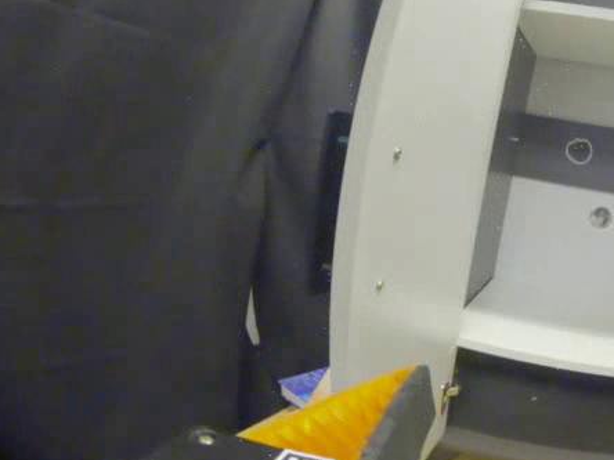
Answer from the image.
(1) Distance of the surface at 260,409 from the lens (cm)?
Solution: 139.4 centimetres
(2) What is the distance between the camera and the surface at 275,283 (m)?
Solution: 1.271 metres
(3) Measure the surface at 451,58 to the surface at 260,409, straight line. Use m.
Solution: 1.400 metres
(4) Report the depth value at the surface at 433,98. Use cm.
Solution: 30.9 centimetres
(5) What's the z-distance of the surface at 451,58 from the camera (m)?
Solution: 0.310 metres
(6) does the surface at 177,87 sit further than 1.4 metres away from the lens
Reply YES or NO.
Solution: NO
